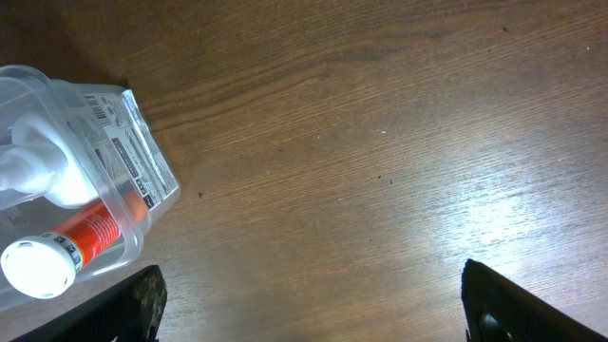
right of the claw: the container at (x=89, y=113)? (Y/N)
N
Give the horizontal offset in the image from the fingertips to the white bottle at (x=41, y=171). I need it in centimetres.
14.2 centimetres to the left
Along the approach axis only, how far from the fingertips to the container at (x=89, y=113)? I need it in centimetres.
12.3 centimetres
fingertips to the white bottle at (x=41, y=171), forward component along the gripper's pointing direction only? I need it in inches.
3.1 inches
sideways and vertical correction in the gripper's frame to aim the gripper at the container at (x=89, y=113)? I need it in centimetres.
13.8 centimetres to the left and 2.2 centimetres up
